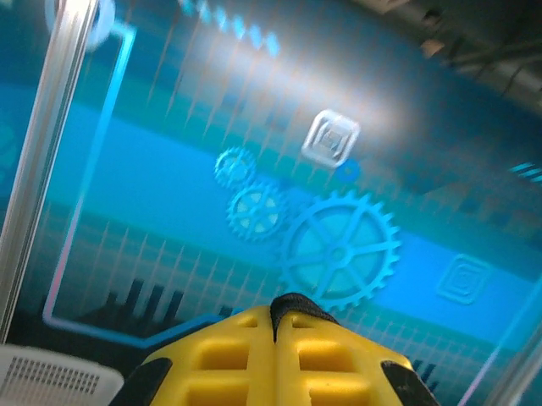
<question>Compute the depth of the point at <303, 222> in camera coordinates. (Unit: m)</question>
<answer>0.693 m</answer>
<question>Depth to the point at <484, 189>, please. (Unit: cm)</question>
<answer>72.5 cm</answer>
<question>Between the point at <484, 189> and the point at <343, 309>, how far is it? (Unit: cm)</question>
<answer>41.4 cm</answer>
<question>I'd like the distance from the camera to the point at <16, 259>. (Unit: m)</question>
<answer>0.615 m</answer>
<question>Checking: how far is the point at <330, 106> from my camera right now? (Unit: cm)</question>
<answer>63.3 cm</answer>
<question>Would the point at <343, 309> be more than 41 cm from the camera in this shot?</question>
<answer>yep</answer>
